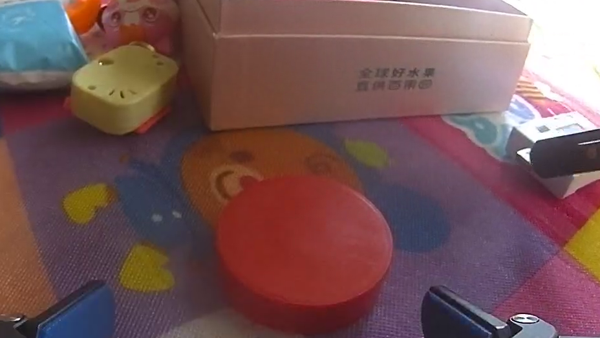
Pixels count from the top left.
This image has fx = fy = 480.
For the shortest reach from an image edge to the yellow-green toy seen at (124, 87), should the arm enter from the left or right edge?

left

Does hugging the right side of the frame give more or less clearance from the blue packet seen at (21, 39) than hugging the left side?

more

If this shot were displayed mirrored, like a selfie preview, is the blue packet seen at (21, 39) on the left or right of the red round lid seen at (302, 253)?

right

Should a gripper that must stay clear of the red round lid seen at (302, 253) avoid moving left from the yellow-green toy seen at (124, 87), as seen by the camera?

no

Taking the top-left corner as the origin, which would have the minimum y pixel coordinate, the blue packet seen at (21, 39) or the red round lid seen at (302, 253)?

the blue packet

